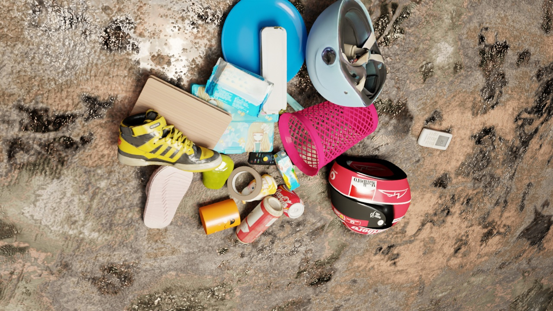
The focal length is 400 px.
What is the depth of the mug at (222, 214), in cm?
112.1
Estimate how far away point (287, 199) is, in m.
1.133
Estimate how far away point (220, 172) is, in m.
1.031
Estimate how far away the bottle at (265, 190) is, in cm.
113.1
